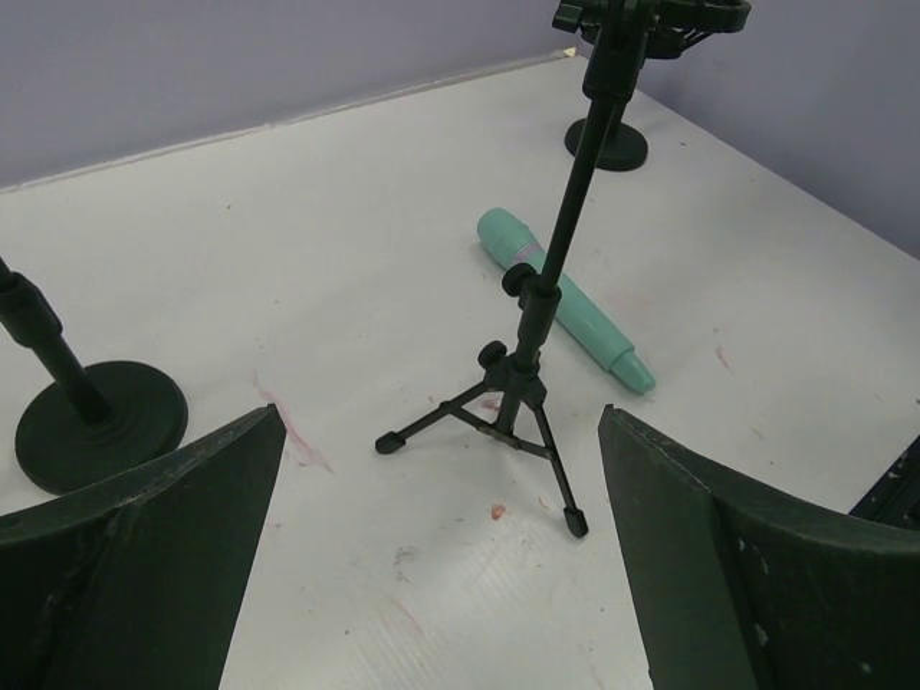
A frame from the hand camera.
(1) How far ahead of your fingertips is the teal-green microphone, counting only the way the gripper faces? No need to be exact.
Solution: The teal-green microphone is 352 mm ahead.
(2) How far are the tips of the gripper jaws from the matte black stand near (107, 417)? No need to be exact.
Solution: The fingertips are 354 mm from the matte black stand near (107, 417).
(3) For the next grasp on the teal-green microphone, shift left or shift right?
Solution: Right!
